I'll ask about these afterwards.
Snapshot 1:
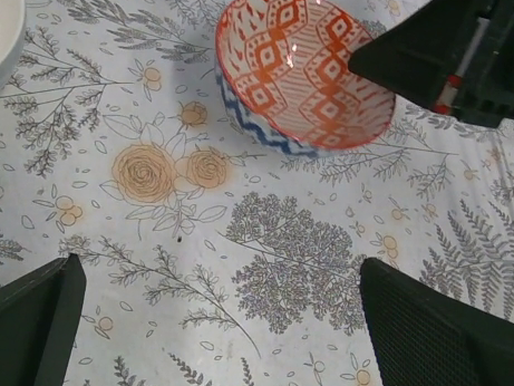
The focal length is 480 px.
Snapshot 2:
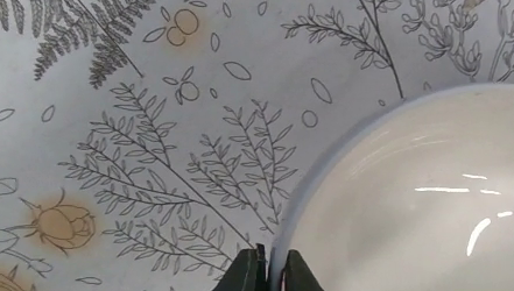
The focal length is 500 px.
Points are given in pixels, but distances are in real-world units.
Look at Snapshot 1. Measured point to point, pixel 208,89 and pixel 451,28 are 0.154 meters apart.
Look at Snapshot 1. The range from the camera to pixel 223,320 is 0.280 meters.
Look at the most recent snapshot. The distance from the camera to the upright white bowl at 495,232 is 0.168 meters.
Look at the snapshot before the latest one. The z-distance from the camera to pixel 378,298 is 0.132 meters.
